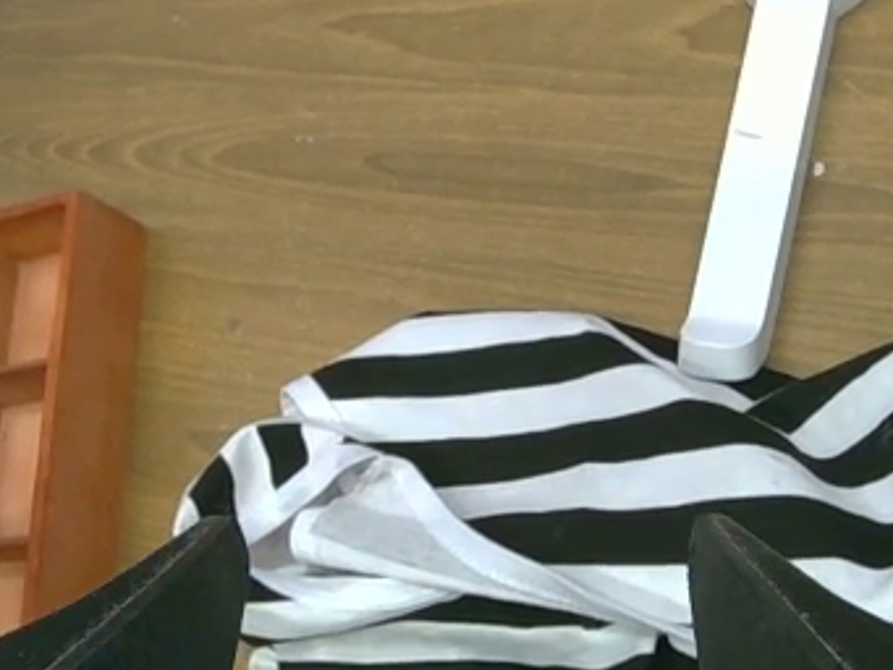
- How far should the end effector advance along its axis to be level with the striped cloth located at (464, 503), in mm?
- about 140mm
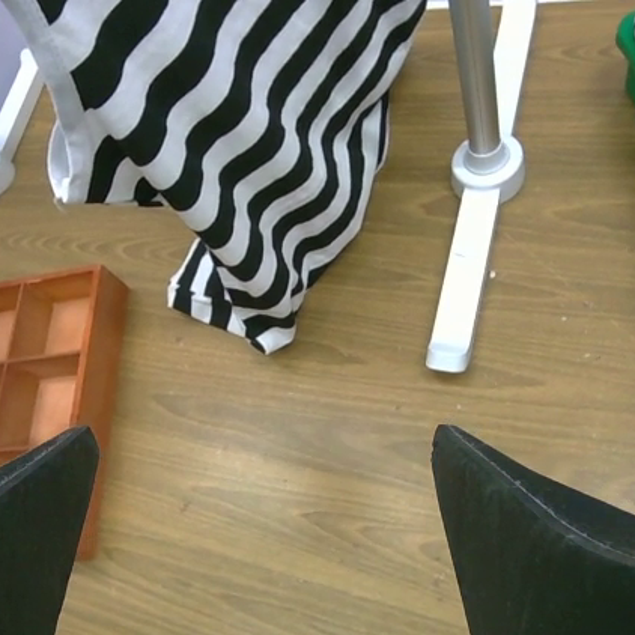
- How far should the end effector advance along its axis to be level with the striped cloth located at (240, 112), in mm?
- about 260mm
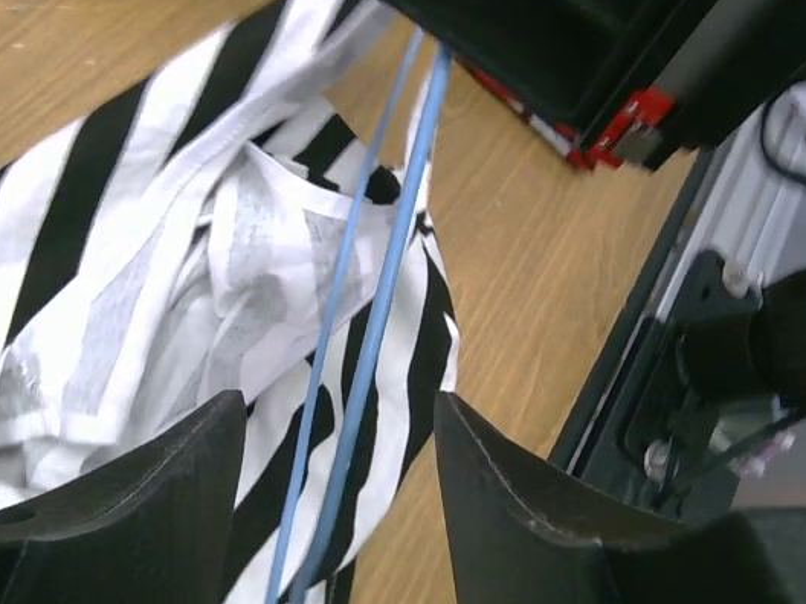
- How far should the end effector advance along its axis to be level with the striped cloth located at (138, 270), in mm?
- about 106mm
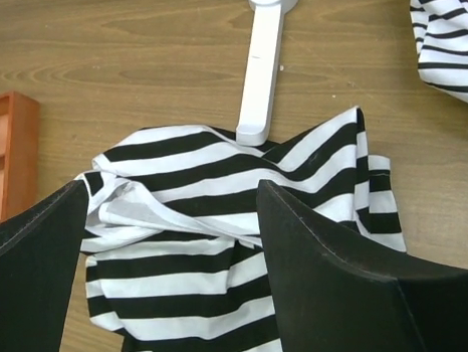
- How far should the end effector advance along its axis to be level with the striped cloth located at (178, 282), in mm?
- about 52mm
